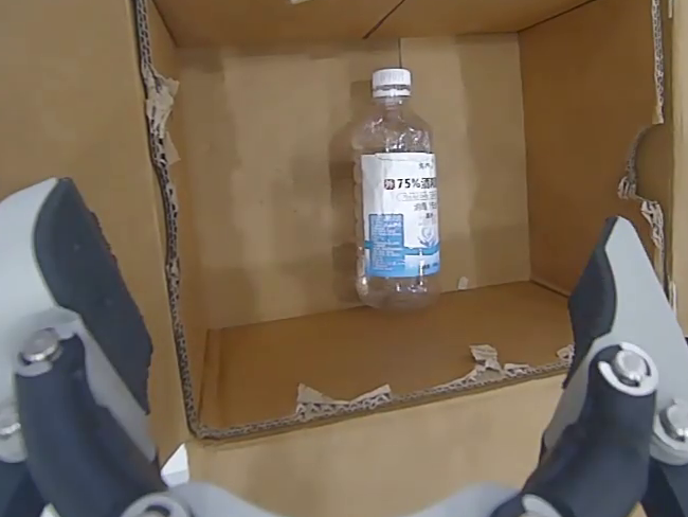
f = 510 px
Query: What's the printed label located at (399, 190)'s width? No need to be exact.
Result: 55 millimetres
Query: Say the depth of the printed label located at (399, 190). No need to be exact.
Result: 368 millimetres
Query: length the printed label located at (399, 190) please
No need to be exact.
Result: 91 millimetres
